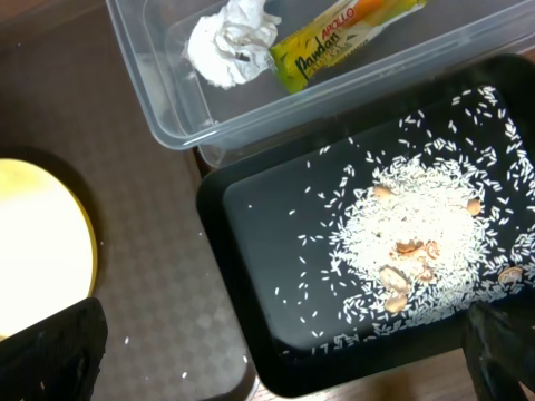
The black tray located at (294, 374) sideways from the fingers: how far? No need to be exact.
1 centimeter right

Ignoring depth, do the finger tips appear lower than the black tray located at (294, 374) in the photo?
no

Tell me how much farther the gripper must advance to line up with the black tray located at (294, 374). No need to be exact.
about 14 centimeters

